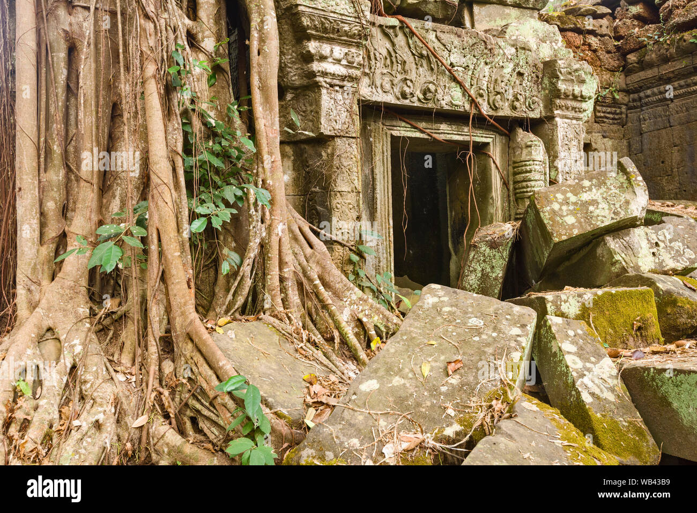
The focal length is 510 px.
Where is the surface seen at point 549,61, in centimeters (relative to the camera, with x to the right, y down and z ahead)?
(191, -185, 486)

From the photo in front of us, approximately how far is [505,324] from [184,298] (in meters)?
1.57

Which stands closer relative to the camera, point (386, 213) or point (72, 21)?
point (72, 21)

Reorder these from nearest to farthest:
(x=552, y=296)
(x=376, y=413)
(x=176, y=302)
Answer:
(x=376, y=413), (x=176, y=302), (x=552, y=296)

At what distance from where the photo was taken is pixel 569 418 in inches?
88.2

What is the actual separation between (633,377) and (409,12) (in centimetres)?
370

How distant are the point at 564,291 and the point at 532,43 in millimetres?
2769

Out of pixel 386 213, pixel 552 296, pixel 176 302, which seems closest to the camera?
pixel 176 302

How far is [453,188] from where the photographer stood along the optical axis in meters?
5.38

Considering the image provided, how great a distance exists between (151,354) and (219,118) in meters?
1.61

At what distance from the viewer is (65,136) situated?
2893 mm

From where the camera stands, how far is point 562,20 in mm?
5910

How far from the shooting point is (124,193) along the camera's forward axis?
2.86 metres

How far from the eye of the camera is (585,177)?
3.92 m

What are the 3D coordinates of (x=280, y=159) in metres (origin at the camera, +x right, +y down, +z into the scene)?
(-0.42, -0.60, 3.17)

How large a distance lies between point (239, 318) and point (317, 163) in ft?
4.66

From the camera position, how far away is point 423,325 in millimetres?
2455

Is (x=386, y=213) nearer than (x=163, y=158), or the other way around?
(x=163, y=158)

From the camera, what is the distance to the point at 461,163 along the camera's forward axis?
5.22 metres

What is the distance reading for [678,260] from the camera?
3.85 meters

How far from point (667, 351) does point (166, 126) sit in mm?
3043

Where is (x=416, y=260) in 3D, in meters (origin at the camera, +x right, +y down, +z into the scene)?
(0.97, 0.06, 7.30)

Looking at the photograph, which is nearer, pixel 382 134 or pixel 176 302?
pixel 176 302
